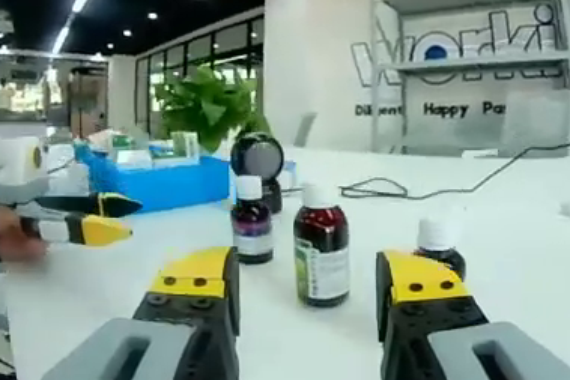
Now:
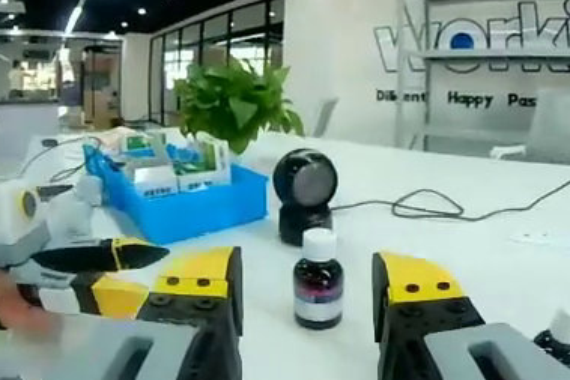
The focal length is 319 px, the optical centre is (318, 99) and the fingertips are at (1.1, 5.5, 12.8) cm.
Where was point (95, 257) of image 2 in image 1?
[84, 203]
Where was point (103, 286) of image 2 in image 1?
[90, 220]
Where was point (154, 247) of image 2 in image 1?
[130, 201]
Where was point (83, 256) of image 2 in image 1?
[74, 202]
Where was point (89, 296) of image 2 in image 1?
[78, 229]
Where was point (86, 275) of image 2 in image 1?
[77, 213]
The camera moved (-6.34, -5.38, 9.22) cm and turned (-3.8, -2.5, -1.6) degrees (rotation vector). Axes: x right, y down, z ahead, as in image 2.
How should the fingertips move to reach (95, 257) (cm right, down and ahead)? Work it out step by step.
Same point in image 1: (84, 203)
Lens distortion: too large to triangulate
Depth by eye ≈ 21.3 cm
Right of the camera ≈ -20.5 cm
Down from the camera ≈ 14.6 cm
Offset = (right, down, depth) - fingertips = (-20.5, 14.6, 21.3) - (1.1, 5.5, 12.8) = (-21.6, 9.1, 8.5) cm
Would the fingertips close on that exact spot? no
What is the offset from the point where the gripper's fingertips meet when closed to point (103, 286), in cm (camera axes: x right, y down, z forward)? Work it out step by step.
Same point in image 1: (90, 220)
Lens distortion: too large to triangulate
Depth by eye ≈ 15.6 cm
Right of the camera ≈ -15.1 cm
Down from the camera ≈ 13.1 cm
Offset = (right, down, depth) - fingertips = (-15.1, 13.1, 15.6) - (1.1, 5.5, 12.8) = (-16.2, 7.6, 2.8) cm
Would the fingertips close on that exact spot? no
